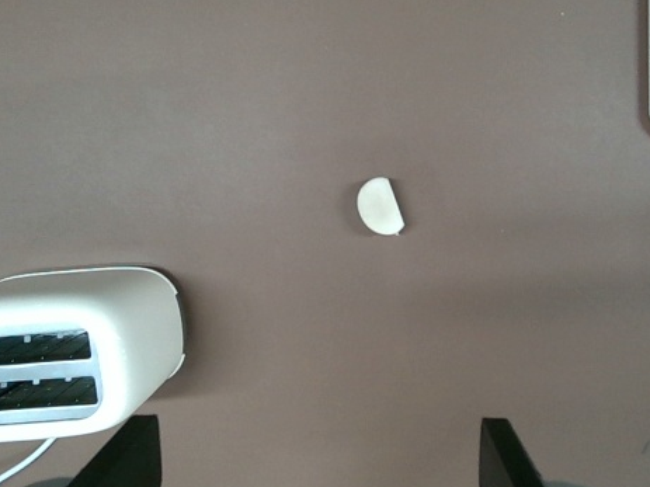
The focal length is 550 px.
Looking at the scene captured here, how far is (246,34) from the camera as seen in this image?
1.963 feet

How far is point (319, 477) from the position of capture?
2.127ft

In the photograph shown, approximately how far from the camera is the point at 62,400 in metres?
0.511

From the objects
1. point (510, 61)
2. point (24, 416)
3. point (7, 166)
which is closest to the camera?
point (24, 416)

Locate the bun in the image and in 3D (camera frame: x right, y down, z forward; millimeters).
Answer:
(378, 208), at (58, -38, 582)

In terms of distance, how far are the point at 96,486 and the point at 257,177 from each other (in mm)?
513

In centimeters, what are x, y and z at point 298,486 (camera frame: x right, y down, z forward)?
(-3.2, 29.1, 65.1)

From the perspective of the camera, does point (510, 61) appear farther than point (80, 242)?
No

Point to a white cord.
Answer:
(0, 477)

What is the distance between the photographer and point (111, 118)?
0.615 m

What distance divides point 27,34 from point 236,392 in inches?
18.20

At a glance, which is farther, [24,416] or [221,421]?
[221,421]

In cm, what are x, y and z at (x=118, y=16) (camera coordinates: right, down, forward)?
(-22.5, -24.8, 60.3)

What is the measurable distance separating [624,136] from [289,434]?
0.513 m

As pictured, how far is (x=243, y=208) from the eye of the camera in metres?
0.618

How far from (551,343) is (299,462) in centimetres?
32.7

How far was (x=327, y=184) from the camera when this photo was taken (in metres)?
0.611

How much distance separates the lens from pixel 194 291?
631mm

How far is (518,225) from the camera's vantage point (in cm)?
60.5
